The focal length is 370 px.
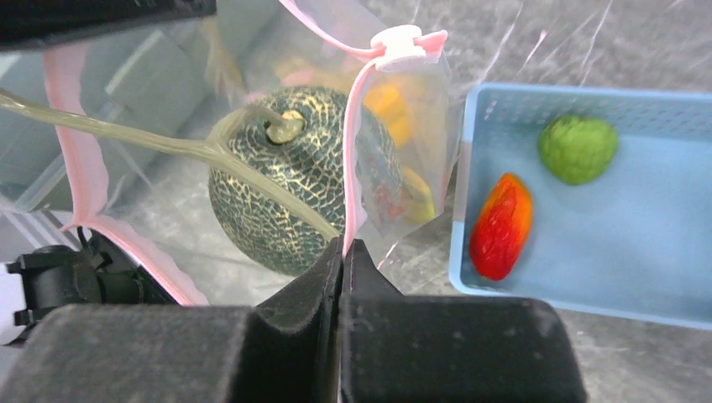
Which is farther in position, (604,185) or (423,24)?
(423,24)

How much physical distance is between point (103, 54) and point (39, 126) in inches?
3.96

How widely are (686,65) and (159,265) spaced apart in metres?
0.692

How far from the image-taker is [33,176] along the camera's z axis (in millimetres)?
401

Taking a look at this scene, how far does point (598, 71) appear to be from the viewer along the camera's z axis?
1.436 feet

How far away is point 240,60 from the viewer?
1.708ft

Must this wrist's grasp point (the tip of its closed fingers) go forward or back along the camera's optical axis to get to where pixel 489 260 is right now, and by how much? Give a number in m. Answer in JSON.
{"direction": "forward", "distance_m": 0.221}

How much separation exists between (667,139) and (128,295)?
65.1 cm

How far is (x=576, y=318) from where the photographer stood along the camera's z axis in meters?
0.382

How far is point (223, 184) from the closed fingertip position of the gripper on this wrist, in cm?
7.6

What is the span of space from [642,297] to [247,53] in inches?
22.54

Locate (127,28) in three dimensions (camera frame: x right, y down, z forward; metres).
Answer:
(-0.087, -0.064, 0.134)

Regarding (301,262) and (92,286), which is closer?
(301,262)

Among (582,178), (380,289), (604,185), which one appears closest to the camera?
(380,289)

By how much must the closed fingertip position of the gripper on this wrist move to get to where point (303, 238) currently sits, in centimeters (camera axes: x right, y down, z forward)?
(-2.4, 0.1, 3.3)

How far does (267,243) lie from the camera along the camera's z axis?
0.602 feet

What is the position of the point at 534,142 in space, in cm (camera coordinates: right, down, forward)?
(20.1, -6.7, 42.5)

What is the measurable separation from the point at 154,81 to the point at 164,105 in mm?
41

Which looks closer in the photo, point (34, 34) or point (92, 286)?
point (34, 34)

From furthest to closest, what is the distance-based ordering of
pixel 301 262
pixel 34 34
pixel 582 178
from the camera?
pixel 582 178 → pixel 301 262 → pixel 34 34

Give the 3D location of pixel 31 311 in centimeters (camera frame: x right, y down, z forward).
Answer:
(-29.4, 9.9, 32.0)

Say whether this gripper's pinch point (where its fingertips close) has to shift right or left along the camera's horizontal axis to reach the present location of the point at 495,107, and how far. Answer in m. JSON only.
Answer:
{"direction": "right", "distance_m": 0.151}

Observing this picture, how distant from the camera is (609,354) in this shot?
0.370 meters

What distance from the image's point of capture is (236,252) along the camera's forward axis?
0.463m

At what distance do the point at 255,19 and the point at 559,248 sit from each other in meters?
0.484

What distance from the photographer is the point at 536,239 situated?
40.4 centimetres

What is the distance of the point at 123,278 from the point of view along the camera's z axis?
443mm
